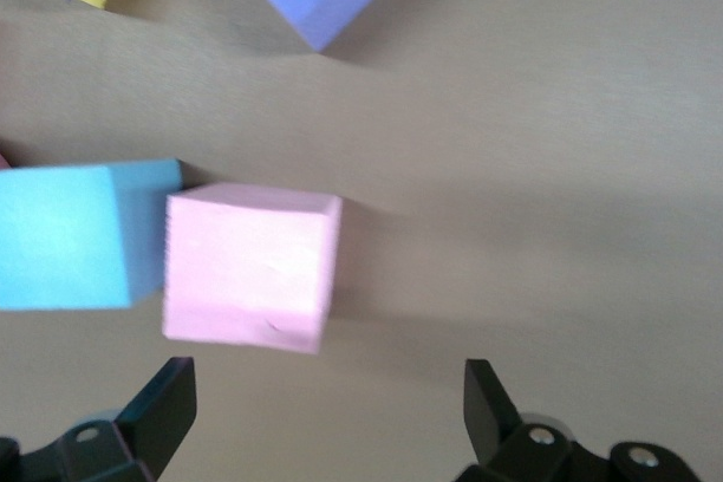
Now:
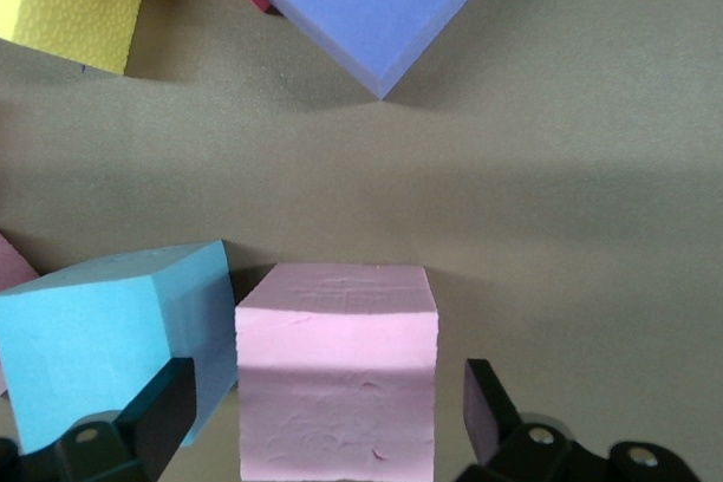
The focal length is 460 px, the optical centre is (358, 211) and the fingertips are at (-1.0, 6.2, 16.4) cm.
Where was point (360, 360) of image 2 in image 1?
[265, 247]
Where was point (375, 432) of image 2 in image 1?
[272, 307]
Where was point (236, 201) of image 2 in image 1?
[190, 126]
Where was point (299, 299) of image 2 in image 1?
[224, 198]
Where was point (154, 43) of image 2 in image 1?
out of view
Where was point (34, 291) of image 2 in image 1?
[11, 170]
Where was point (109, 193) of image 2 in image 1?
[82, 109]
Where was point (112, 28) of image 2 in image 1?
out of view
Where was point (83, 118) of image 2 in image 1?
[64, 42]
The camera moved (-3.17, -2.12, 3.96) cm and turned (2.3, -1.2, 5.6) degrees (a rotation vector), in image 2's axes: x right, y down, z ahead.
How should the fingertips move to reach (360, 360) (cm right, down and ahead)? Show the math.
Same point in image 1: (265, 247)
Lens distortion: small
With the camera's turn undone = (265, 247) rotated by (-2.3, 1.2, -5.6) degrees = (279, 274)
Shift in y = 274 - 360 = -86 px
Pixels from centre = 274 - 211 = 63 px
Depth = (focal length * move down - pixels from centre * move ahead) / shift = (460 * (-2.12) - 63 * 3.96) / (-86) = (-975.2 - 249.48) / (-86) = -1224.68 / (-86) = 14.2 cm
Right of the camera = (x - centre x) * depth / focal length = (360 - 358) * 14.2 / 460 = 0.1 cm
Down from the camera = (y - centre y) * depth / focal length = (360 - 211) * 14.2 / 460 = 4.6 cm
Offset = (right, down, depth) - fingertips = (0.1, 4.6, 14.2) - (-1.0, 6.2, 16.4) = (1.1, -1.6, -2.2) cm
Would the fingertips close on that exact spot? maybe
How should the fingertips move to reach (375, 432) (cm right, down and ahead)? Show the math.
Same point in image 1: (272, 307)
Lens distortion: small
With the camera's turn undone = (272, 307) rotated by (-2.3, 1.2, -5.6) degrees = (292, 334)
Shift in y = 334 - 432 = -98 px
Pixels from centre = 334 - 211 = 123 px
Depth = (focal length * move down - pixels from centre * move ahead) / shift = (460 * (-2.12) - 123 * 3.96) / (-98) = (-975.2 - 487.08) / (-98) = -1462.28 / (-98) = 14.9 cm
Right of the camera = (x - centre x) * depth / focal length = (375 - 358) * 14.9 / 460 = 0.6 cm
Down from the camera = (y - centre y) * depth / focal length = (432 - 211) * 14.9 / 460 = 7.2 cm
Offset = (right, down, depth) - fingertips = (0.6, 7.2, 14.9) - (-1.0, 6.2, 16.4) = (1.6, 1.0, -1.5) cm
Would the fingertips close on that exact spot? yes
